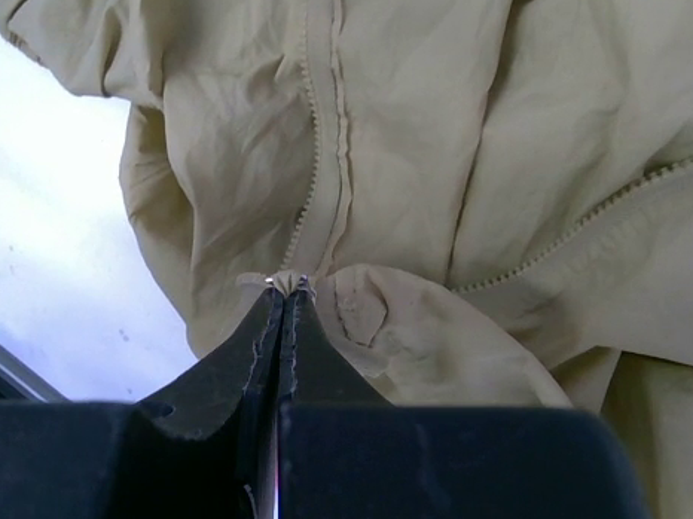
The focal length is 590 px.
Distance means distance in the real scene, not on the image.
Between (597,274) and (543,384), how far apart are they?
4.1cm

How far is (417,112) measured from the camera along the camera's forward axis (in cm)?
22.2

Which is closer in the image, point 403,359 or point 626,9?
point 626,9

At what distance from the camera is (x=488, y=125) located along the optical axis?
212 mm

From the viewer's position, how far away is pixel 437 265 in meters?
0.24

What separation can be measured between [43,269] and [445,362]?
0.30 meters

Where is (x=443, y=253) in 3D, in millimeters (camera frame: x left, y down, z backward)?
(-38, -3, -233)

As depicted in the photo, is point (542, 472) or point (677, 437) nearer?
point (542, 472)

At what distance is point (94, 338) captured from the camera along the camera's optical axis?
1.275 ft

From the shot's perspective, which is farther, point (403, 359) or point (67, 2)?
point (67, 2)

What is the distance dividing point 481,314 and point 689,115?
8.7 cm

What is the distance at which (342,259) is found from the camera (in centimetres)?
25.5

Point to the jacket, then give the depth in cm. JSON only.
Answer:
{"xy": [490, 72], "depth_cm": 20.3}

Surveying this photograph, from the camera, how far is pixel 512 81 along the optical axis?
0.21m

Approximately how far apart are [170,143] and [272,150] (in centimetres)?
4.5

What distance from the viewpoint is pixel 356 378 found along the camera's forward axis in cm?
9.0

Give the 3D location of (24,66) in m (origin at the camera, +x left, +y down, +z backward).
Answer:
(0.200, -0.120, -0.344)

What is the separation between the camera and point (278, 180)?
25.7 cm
